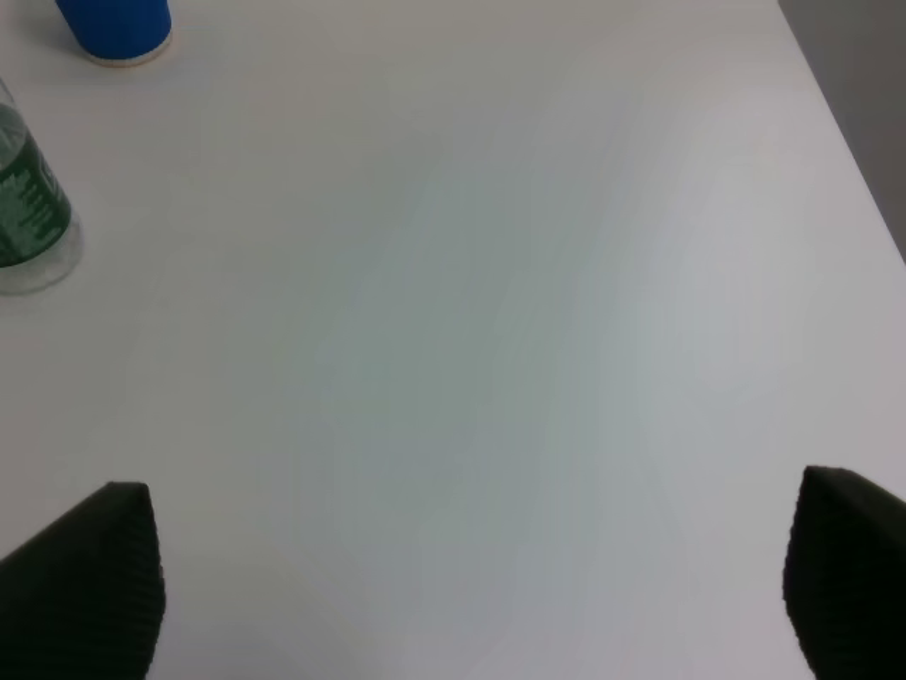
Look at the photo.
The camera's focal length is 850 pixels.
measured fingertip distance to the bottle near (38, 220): 336 millimetres.
